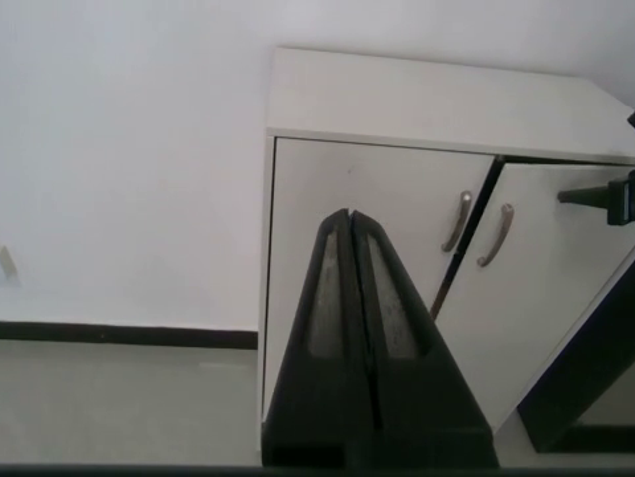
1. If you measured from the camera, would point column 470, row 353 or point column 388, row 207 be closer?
Point column 388, row 207
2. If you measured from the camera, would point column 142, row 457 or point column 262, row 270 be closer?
Point column 262, row 270
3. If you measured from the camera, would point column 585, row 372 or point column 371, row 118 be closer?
Point column 371, row 118
